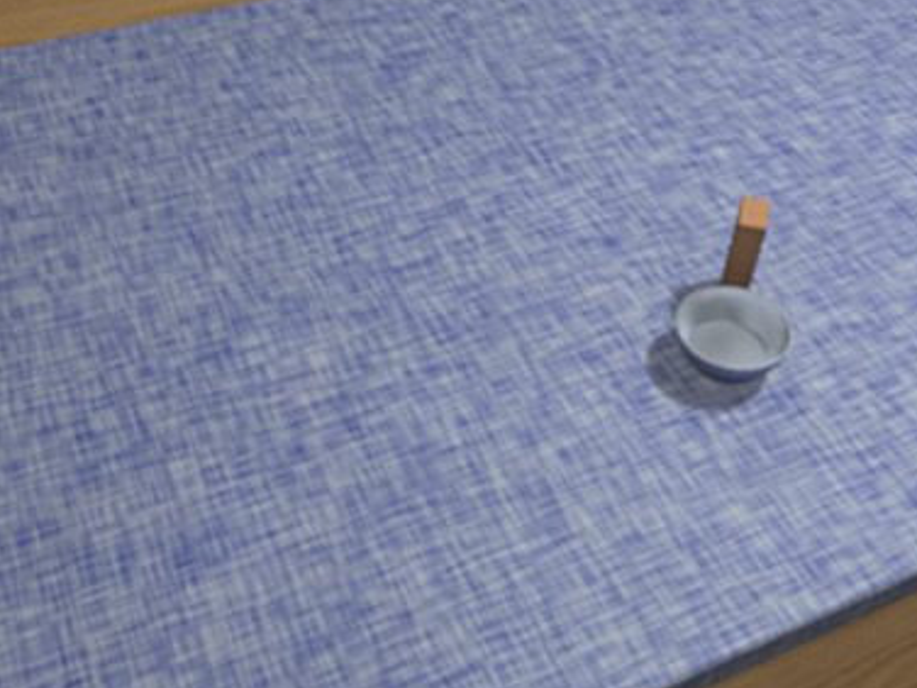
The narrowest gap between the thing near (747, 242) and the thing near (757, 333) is 0.010 m.
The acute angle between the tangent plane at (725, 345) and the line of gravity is 90 degrees.
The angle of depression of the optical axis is 46 degrees.
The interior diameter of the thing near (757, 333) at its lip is 0.064 m.
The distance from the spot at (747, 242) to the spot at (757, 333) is 0.054 m.
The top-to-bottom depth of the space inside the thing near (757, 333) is 0.020 m.
